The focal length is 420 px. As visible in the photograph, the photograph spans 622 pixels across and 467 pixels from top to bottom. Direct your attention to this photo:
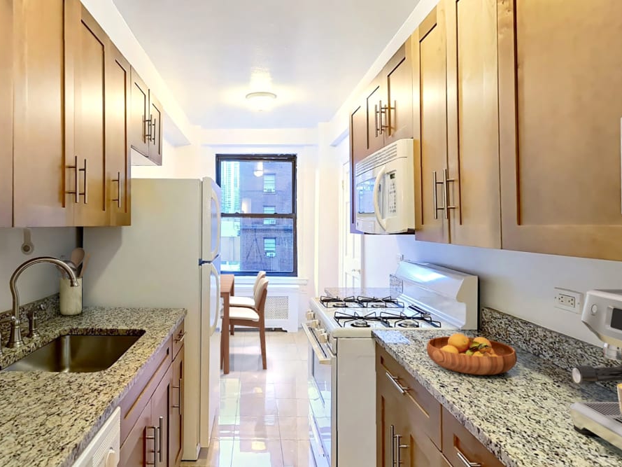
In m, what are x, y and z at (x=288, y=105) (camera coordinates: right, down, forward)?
(-0.25, -1.30, 4.25)

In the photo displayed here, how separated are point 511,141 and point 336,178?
12.1 ft

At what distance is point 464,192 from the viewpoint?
1618 mm

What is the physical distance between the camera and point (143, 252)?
235 centimetres

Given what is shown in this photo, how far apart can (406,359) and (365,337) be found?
0.37 m

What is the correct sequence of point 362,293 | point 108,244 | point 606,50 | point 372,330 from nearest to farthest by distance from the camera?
point 606,50 → point 372,330 → point 108,244 → point 362,293

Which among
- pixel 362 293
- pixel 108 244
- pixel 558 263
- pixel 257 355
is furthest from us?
pixel 257 355

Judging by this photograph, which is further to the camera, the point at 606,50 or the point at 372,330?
the point at 372,330

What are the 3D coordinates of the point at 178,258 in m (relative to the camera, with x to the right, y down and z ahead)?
(-0.79, 0.14, 2.37)

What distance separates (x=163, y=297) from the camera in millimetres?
2371

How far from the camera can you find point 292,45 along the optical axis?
2.81 m

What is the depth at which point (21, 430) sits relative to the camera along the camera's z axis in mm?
884

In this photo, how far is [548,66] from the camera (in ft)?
3.91

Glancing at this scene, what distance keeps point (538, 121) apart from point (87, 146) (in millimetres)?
1535

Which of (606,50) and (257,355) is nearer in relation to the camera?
(606,50)

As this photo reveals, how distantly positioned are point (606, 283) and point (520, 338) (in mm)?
443

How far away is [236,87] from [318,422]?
9.06ft

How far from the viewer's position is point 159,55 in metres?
2.82

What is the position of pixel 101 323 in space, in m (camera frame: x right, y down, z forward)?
(-1.04, 0.45, 1.94)

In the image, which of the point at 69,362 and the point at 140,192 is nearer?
the point at 69,362

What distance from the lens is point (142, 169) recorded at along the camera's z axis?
403cm

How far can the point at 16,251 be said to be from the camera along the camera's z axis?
1.69m

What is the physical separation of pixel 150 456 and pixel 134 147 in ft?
5.05
